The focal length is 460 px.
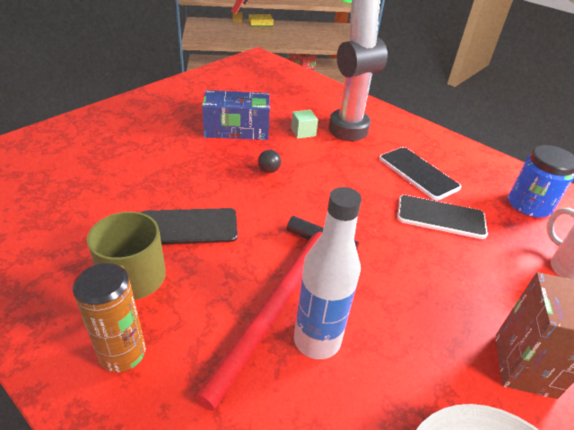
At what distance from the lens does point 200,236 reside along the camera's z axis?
68.6cm

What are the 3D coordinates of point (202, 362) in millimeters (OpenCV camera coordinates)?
(-100, 175, 541)

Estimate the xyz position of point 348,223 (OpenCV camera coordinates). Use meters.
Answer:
(0.058, 0.008, 0.428)

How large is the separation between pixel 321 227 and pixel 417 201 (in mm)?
201

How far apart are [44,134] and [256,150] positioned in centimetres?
40.5

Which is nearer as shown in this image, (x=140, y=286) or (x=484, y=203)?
(x=140, y=286)

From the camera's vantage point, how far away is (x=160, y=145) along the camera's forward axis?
34.35 inches

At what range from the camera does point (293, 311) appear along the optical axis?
60.5 centimetres

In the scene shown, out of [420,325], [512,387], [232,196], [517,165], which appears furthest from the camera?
[517,165]

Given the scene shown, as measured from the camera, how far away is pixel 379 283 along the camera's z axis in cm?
65.2

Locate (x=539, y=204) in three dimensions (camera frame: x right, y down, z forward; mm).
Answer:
(422, -17, 763)

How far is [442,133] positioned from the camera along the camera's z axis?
979 millimetres

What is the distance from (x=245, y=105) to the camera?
0.871 metres

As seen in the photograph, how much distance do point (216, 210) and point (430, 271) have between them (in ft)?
1.122

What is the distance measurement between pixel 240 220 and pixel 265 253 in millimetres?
80

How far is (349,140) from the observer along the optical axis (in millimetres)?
925

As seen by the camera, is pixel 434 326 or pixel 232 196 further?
pixel 232 196

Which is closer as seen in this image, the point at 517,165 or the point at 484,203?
the point at 484,203

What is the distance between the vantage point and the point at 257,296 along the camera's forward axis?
619 millimetres

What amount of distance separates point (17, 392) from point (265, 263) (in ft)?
1.095

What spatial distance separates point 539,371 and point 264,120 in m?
0.611

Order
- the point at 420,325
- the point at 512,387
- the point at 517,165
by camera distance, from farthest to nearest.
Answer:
the point at 517,165 → the point at 420,325 → the point at 512,387

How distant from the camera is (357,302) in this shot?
624 mm
